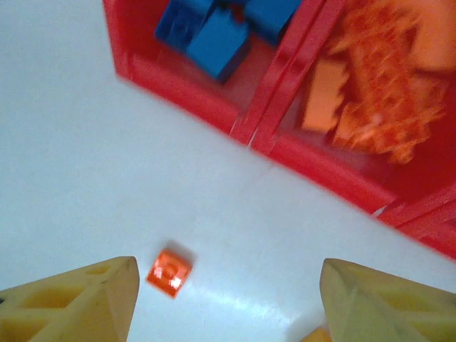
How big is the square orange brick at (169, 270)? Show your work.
Physical size ~ 3.4 cm
Edge pixels: (159, 288), (179, 256)
Apparent size = sqrt((179 - 159)**2 + (288 - 256)**2) = 38 px
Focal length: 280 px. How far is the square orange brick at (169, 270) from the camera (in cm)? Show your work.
Distance from the camera = focal length * physical size / apparent size = 280 * 3.4 / 38 = 25.1 cm
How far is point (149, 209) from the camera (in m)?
0.257
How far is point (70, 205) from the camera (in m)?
0.267
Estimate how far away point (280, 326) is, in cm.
24.9
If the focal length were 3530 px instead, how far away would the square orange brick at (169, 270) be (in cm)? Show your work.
Distance from the camera = focal length * physical size / apparent size = 3530 * 3.4 / 38 = 315.8 cm
